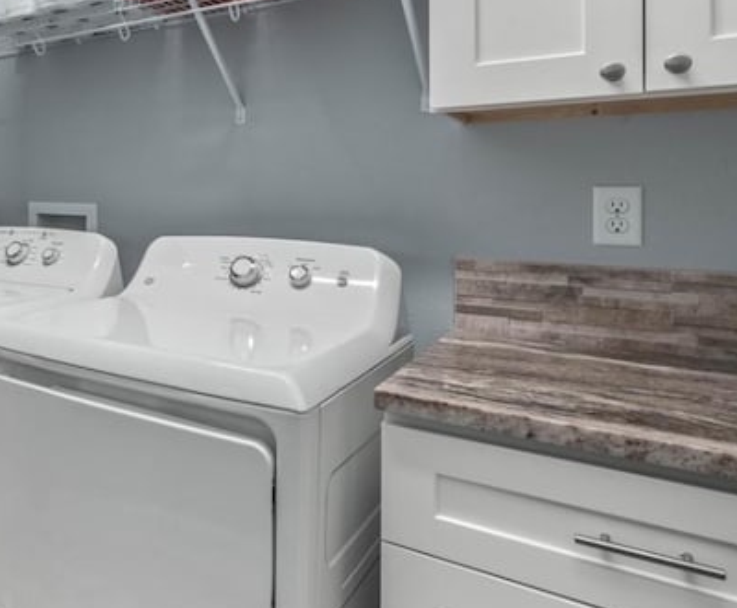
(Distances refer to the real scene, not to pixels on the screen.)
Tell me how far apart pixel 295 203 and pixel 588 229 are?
76 cm

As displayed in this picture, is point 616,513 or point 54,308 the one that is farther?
point 54,308

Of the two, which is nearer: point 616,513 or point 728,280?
point 616,513

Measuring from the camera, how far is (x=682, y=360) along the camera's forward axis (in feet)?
4.63

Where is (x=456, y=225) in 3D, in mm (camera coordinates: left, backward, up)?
(-210, -1601, 198)

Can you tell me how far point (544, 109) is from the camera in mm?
1369

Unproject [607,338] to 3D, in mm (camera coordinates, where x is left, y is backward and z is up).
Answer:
(-508, -1471, -68)

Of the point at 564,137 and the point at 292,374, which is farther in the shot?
the point at 564,137

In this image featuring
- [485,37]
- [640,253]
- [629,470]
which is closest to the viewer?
[629,470]

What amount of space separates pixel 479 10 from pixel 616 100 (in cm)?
30

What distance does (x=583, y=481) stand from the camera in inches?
38.3

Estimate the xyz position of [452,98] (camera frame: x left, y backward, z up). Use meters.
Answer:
(-0.16, -1.26, 0.41)

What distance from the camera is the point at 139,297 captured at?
1.65 meters

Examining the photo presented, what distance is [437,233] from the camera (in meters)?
1.62

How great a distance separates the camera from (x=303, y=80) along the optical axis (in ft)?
5.62

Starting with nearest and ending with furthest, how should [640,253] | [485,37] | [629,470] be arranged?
[629,470] → [485,37] → [640,253]

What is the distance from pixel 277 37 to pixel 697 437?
1.40m

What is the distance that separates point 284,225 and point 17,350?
0.79 metres

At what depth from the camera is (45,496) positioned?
1.25 m

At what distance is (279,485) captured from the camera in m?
1.05

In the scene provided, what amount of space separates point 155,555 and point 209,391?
33 centimetres

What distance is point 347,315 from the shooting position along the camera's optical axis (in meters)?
1.45

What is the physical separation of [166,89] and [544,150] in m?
1.15
